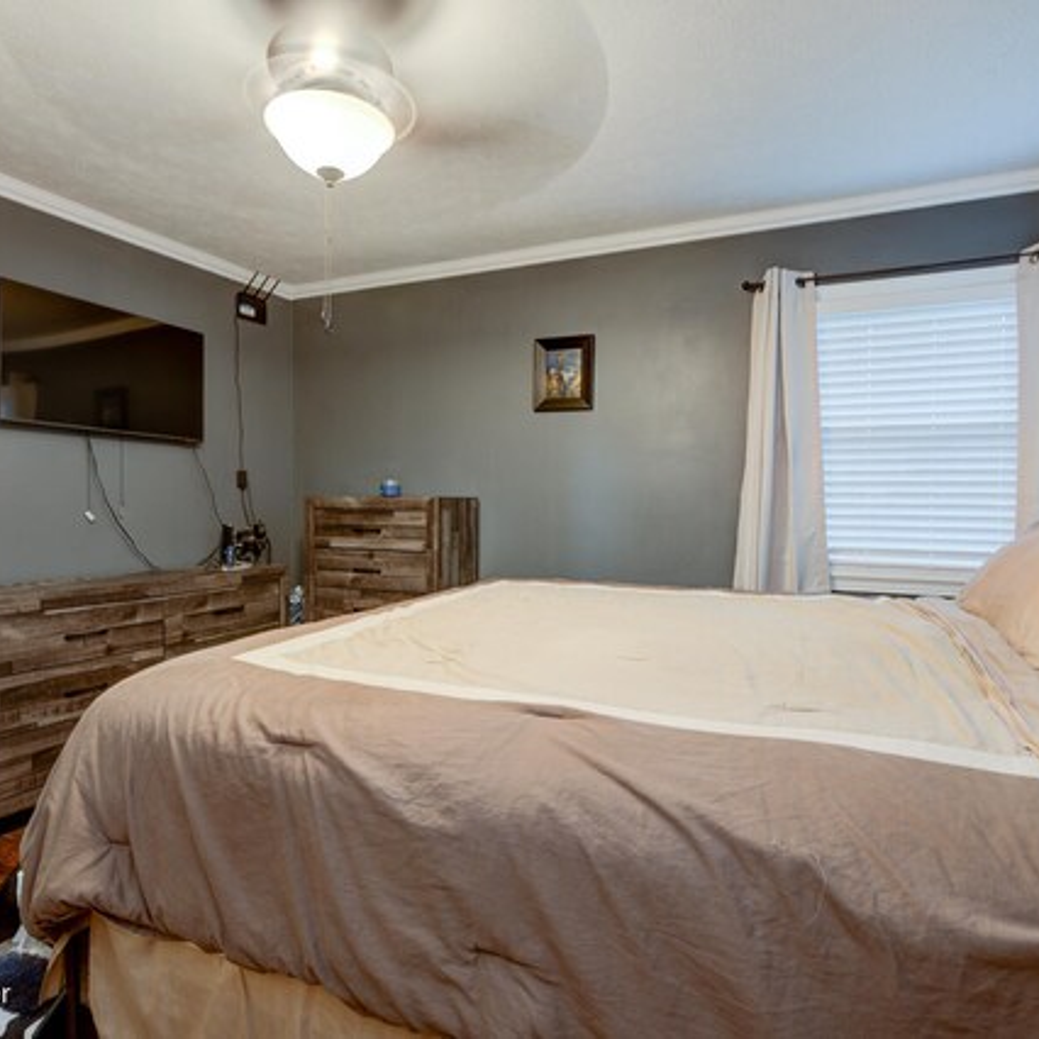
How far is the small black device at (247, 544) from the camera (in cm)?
367.4
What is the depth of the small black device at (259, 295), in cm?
385.9
